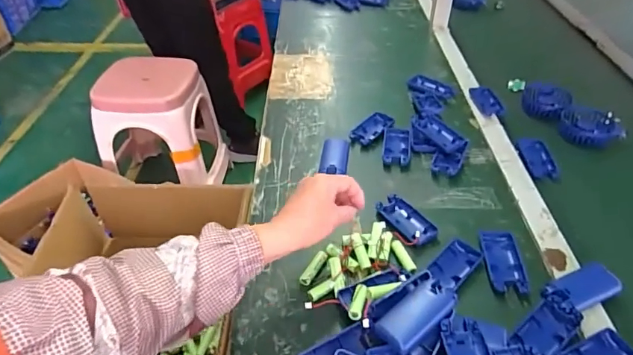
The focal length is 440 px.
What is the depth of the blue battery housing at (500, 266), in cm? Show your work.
Edges: (504, 231), (520, 294)
True span ≈ 8.3 cm
Span in the image = √((520 - 504)² + (294 - 231)²) = 65 px
Distance = focal length × true span / span in the image = 440 × 8.3 / 65 = 56.2 cm
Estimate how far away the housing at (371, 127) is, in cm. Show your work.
Edges: (352, 142), (386, 114)
True span ≈ 7.7 cm
Span in the image = √((386 - 352)² + (142 - 114)²) = 44 px
Distance = focal length × true span / span in the image = 440 × 7.7 / 44 = 77.0 cm
